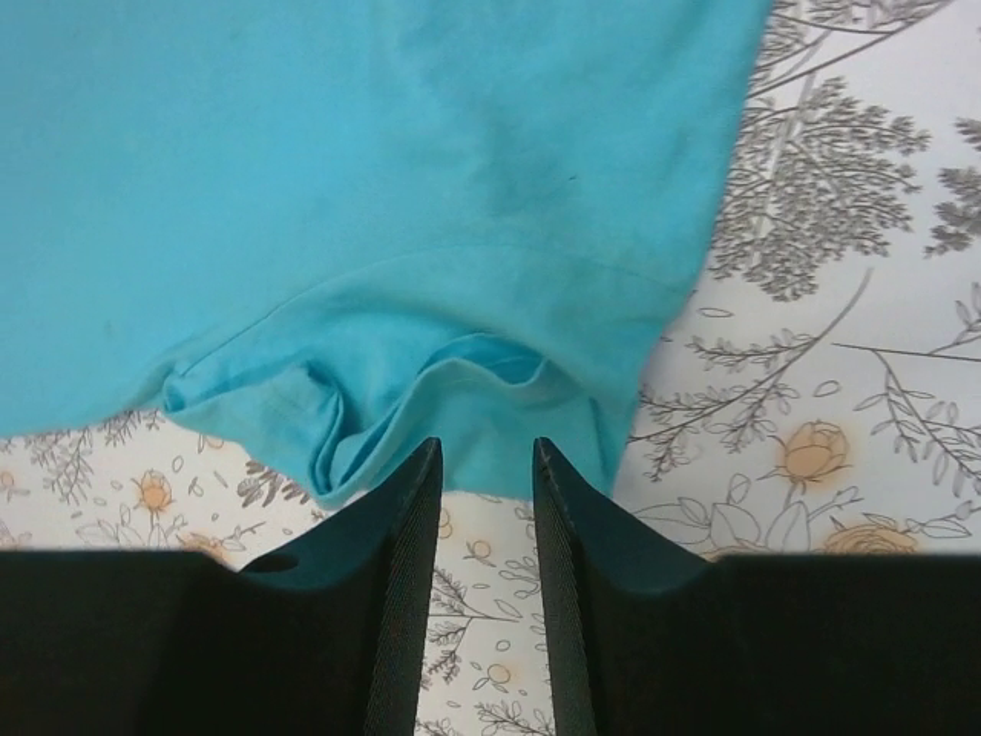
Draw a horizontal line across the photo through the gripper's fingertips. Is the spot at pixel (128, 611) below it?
yes

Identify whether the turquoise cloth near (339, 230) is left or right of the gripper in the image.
left

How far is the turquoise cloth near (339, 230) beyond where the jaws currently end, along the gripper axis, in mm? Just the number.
88

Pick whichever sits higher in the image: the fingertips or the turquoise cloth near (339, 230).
the turquoise cloth near (339, 230)

